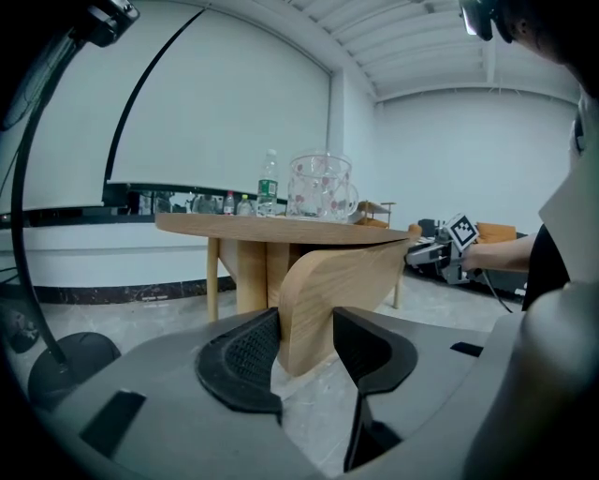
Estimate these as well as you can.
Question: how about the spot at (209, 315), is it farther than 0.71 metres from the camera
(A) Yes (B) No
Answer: B

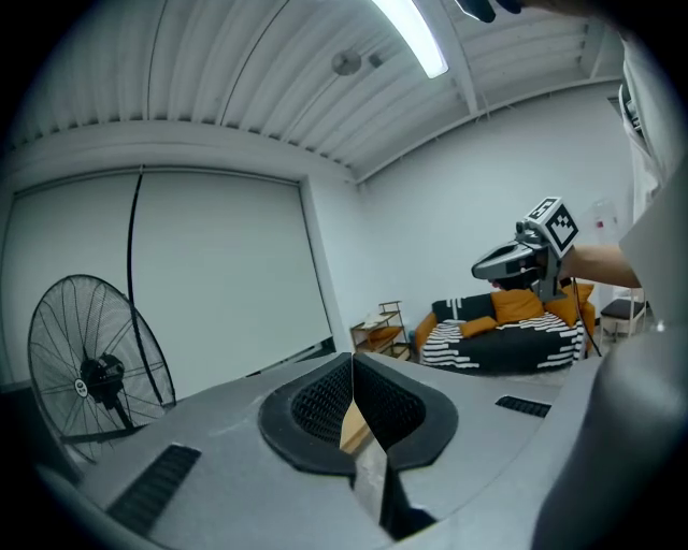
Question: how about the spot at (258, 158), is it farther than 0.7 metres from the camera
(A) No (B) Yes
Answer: B

